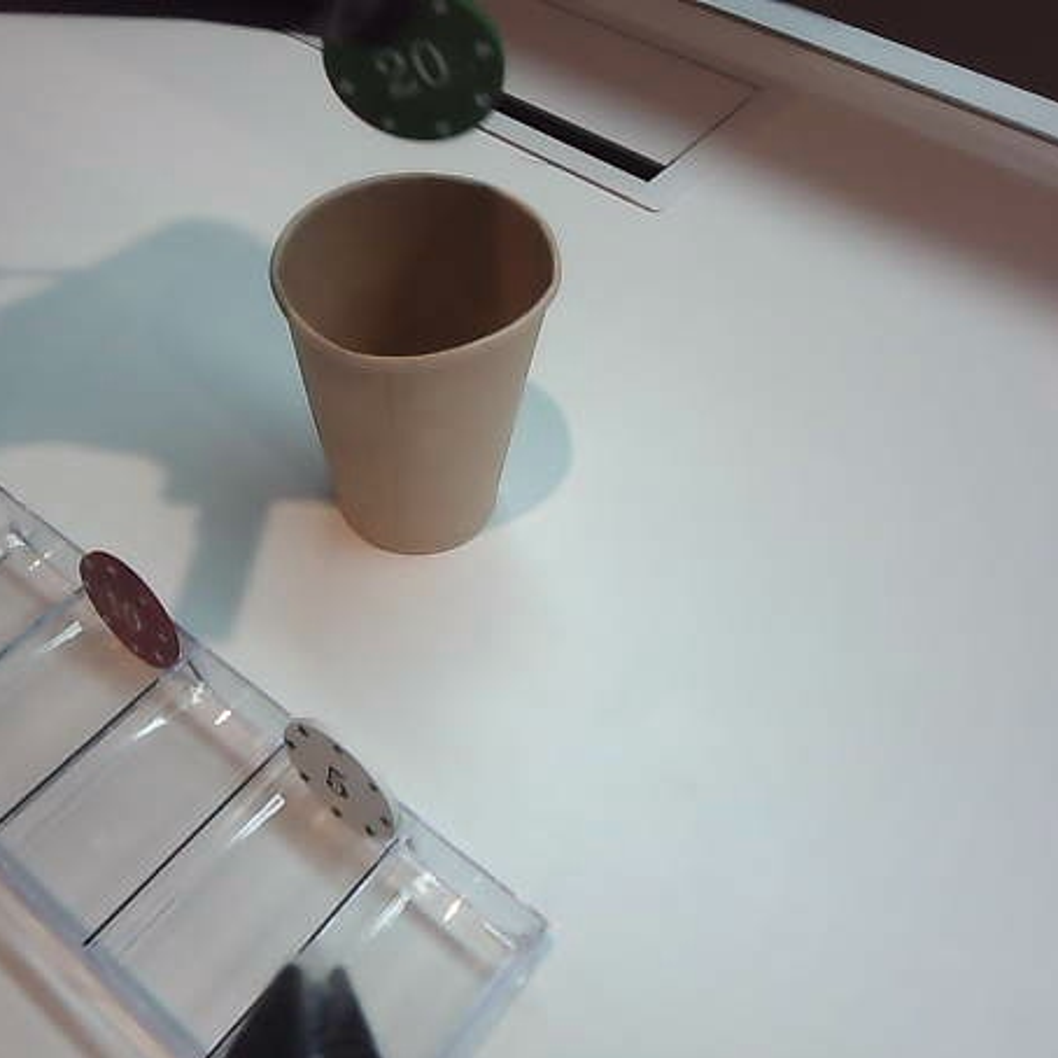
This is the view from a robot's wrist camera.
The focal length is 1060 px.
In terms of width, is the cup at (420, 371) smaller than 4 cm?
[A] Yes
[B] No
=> [B] No
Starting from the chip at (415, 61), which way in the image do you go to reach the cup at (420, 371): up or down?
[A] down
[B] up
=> [A] down
